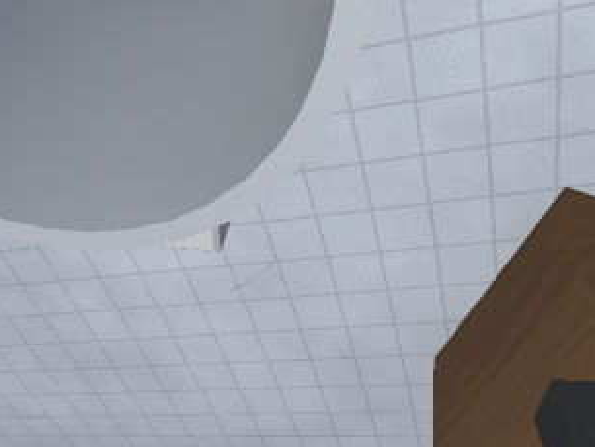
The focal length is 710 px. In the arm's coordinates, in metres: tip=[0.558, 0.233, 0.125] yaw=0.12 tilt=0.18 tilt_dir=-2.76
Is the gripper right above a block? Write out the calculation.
Block: at (576, 323)
Where the gripper would land: (320, 82)
Error right in the picture ≈ 0.060 m
Error up in the picture ≈ -0.026 m
Picture right, in the arm's axes = (cos(yaw), sin(yaw)) = (cos(0.12), sin(0.12)) = (0.993, 0.120)
Picture up, in the arm's axes = (-sin(yaw), cos(yaw)) = (-0.120, 0.993)
Move = error right * picture right + error up * picture up = 0.060 * (0.993, 0.120) + (-0.026) * (-0.120, 0.993) = (0.063, -0.019) m
Goal = tip + move = (0.558, 0.233) + (0.063, -0.019) = (0.621, 0.214) m
Length of the move = sqrt(0.063^2 + (-0.019)^2) = 0.066 m
Lined up (within 0.02 m)? 0.066 >= 0.02, so no
